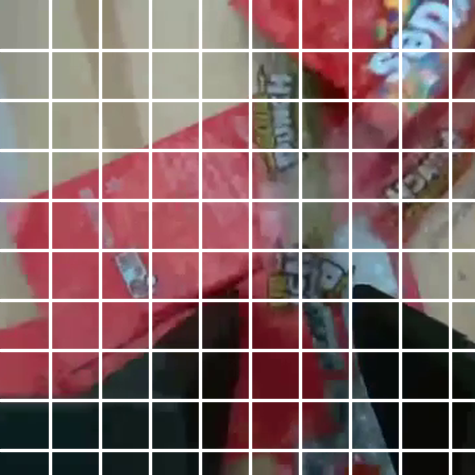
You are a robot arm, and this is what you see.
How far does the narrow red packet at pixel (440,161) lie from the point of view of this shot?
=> It's roughly 110mm from the lens.
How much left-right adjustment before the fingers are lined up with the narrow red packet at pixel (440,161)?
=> Looks like 36mm to the right.
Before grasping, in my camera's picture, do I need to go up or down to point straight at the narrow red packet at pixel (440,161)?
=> Go up.
